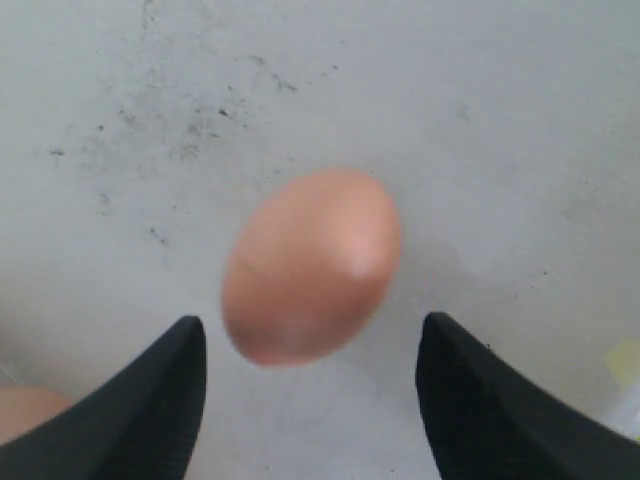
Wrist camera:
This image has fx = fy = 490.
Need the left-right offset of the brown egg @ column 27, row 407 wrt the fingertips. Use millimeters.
For the brown egg @ column 27, row 407: 88 mm left.
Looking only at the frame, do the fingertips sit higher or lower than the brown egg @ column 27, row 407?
In the frame, the fingertips appear higher than the brown egg @ column 27, row 407.
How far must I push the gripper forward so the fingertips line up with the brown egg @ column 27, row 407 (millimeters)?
Something like 23 mm.
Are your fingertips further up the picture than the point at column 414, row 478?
Yes.
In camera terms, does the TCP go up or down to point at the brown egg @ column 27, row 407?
Down, in the image.
